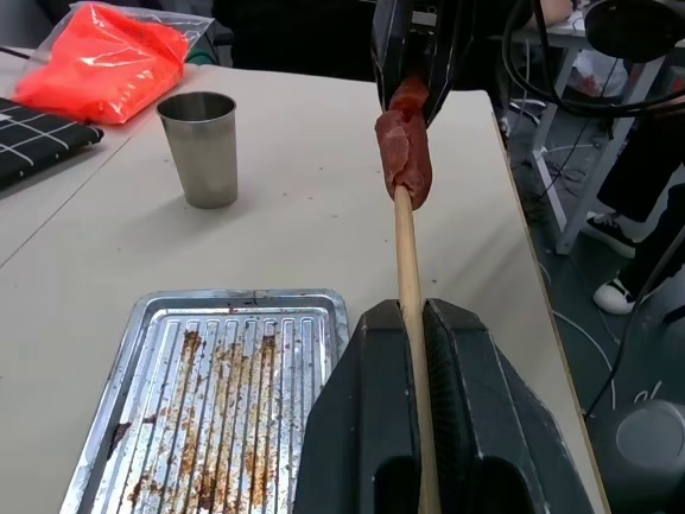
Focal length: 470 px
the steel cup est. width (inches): 2.0
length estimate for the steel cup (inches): 3.9
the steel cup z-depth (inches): 15.0
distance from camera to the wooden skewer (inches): 4.4
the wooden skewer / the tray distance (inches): 7.8
